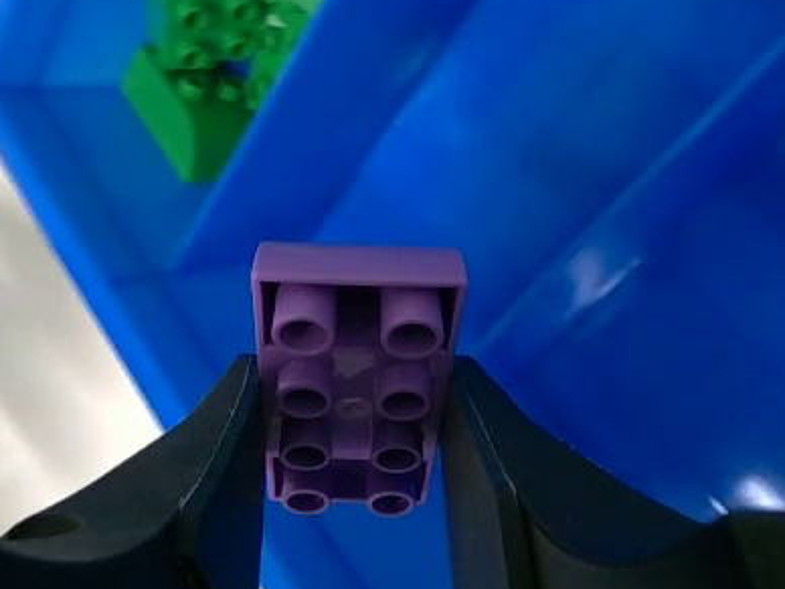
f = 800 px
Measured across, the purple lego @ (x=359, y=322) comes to 0.030 metres.
